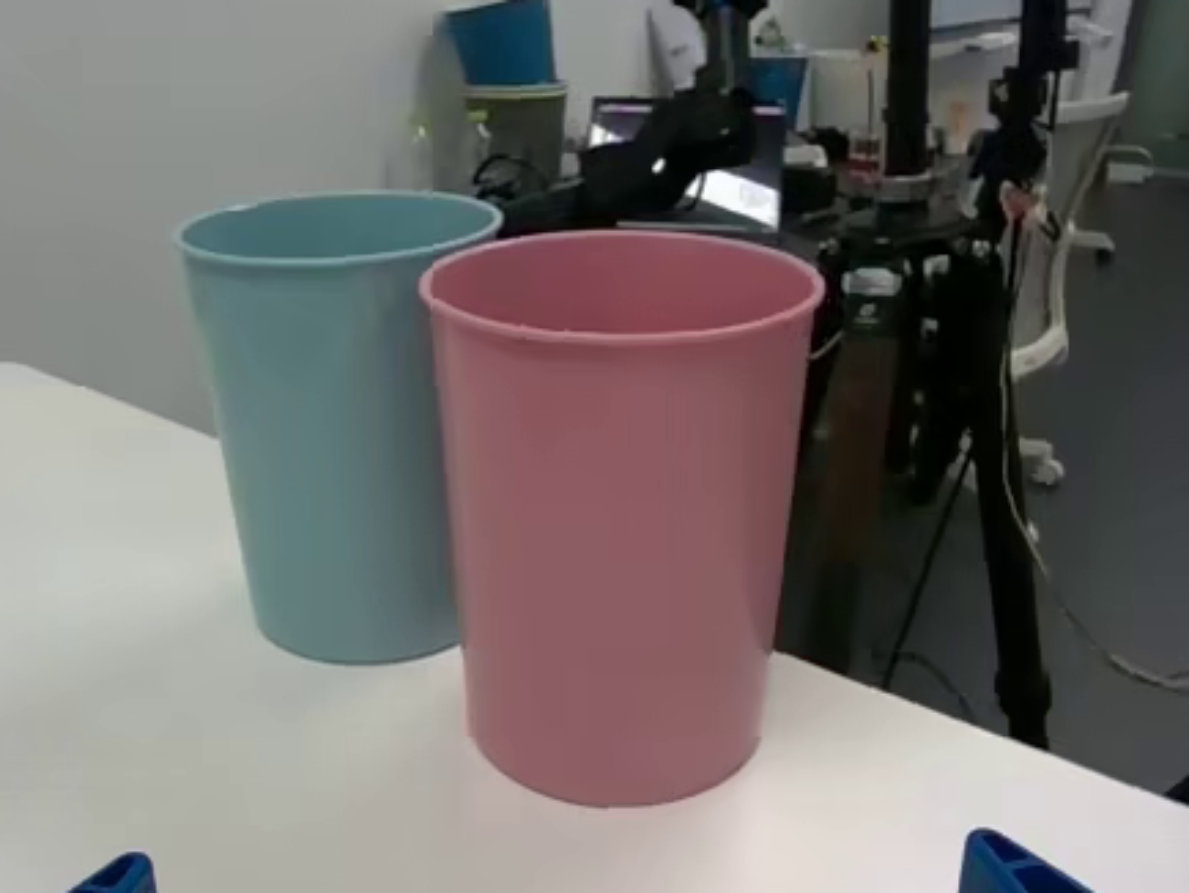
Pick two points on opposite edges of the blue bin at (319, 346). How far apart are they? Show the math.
Actual span ≈ 26.4 cm
Edge pixels: (339, 195), (339, 661)
Apparent span = 661 - 195 = 466 px
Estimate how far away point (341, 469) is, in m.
0.53
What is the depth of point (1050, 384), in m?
3.28
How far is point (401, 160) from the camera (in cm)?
204.7
